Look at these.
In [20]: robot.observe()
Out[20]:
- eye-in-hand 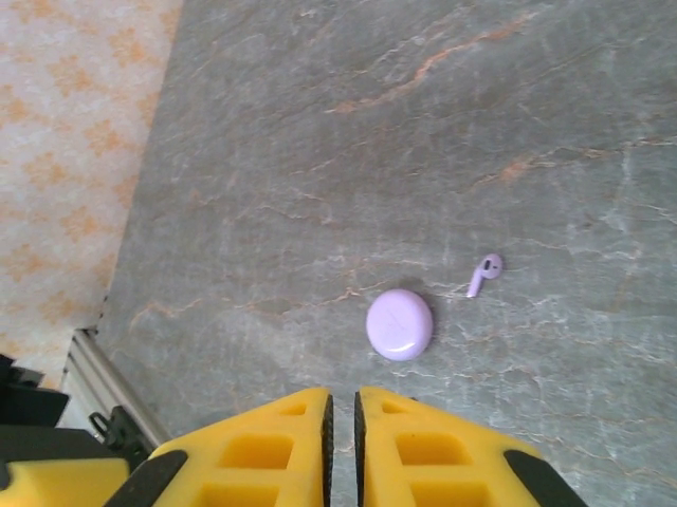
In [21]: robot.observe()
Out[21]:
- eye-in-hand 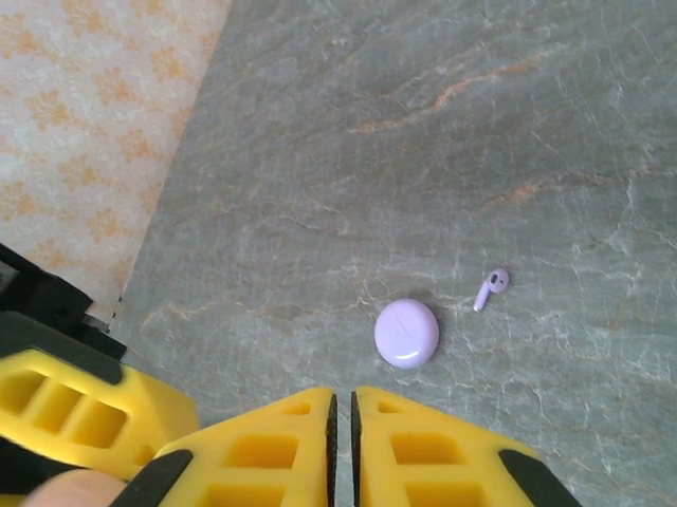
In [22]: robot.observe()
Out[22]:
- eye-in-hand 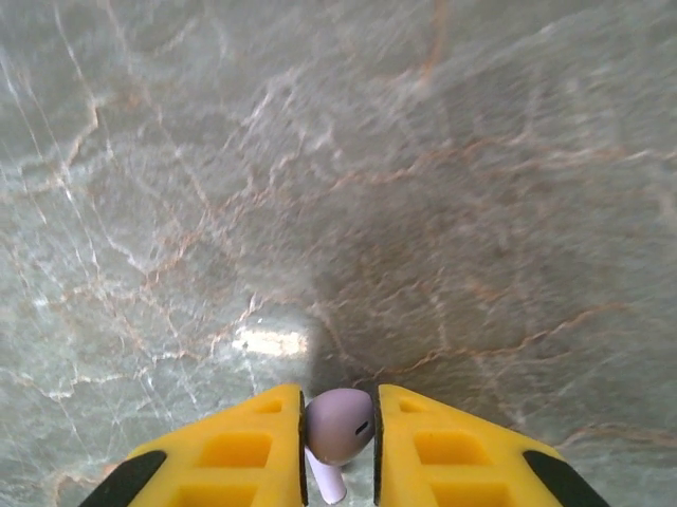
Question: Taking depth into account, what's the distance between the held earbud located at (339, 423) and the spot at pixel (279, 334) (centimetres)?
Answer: Around 2.5 cm.

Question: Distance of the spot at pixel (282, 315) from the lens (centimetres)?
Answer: Around 9.7 cm.

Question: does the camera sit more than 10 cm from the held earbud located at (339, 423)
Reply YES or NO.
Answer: NO.

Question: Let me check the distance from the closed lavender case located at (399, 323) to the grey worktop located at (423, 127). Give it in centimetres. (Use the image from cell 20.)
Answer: Around 14.8 cm.

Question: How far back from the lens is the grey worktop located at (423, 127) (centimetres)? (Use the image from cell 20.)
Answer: Around 31.2 cm.

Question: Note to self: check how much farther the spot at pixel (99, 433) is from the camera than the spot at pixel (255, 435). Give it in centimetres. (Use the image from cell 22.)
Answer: Around 5.7 cm.

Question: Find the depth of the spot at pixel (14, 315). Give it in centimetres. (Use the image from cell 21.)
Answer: Around 11.0 cm.

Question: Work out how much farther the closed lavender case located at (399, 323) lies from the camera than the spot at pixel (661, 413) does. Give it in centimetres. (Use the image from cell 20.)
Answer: Around 7.7 cm.

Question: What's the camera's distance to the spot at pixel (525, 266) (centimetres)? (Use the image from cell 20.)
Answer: Around 25.3 cm.

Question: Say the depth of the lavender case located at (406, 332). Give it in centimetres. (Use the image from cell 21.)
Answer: Around 29.1 cm.

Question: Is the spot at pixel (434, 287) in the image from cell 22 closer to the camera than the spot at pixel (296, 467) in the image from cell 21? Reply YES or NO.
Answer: NO.

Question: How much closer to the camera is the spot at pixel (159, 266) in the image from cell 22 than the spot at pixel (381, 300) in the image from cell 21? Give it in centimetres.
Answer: 23.2 cm.

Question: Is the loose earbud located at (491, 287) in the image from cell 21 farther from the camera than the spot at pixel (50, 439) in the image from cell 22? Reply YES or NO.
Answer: YES.

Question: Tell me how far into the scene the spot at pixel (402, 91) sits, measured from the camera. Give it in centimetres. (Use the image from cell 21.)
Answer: Around 37.3 cm.

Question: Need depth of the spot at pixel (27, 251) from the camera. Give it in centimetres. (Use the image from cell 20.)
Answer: Around 61.5 cm.

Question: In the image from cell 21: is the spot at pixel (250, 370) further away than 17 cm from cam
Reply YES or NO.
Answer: YES.

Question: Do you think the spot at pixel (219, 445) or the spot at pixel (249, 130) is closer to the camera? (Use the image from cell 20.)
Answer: The spot at pixel (219, 445).

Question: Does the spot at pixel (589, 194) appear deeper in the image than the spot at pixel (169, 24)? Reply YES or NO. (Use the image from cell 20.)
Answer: NO.

